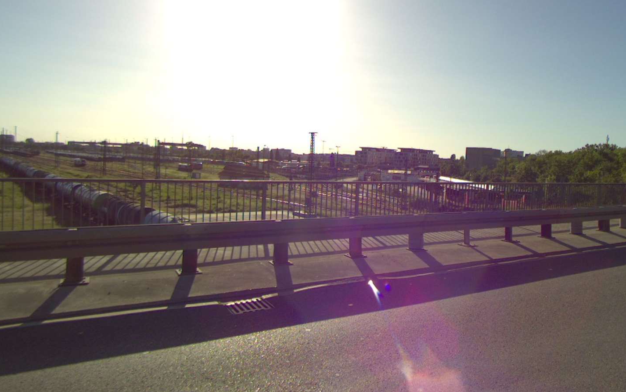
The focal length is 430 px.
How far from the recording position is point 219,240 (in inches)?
228

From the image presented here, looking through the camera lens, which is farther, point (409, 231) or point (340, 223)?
point (409, 231)

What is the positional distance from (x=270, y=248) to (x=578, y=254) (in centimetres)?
579

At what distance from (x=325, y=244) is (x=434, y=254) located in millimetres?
1894

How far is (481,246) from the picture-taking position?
8053 mm

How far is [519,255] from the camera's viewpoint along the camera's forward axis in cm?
771

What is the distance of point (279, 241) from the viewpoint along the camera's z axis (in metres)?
6.42

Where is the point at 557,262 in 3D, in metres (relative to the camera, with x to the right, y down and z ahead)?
(4.21, 1.10, 7.27)

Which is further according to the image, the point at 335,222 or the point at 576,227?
the point at 576,227

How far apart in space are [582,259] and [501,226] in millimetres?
2908

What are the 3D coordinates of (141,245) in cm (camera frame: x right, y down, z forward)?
(-207, 57, 543)

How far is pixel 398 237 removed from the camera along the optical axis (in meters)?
8.54

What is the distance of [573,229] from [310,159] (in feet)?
216

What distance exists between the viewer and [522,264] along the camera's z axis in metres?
7.11

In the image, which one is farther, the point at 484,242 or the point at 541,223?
the point at 541,223

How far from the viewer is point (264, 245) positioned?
7.55 metres

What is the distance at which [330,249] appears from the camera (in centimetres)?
734

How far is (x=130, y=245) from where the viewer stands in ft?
17.4

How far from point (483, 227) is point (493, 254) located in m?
2.71

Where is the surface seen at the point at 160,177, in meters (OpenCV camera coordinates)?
(-2.84, -0.34, 8.25)

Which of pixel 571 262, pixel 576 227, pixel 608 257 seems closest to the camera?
pixel 571 262

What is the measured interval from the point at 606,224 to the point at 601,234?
59.7 inches

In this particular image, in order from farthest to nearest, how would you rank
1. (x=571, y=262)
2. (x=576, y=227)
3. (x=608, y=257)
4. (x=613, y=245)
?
1. (x=576, y=227)
2. (x=613, y=245)
3. (x=608, y=257)
4. (x=571, y=262)
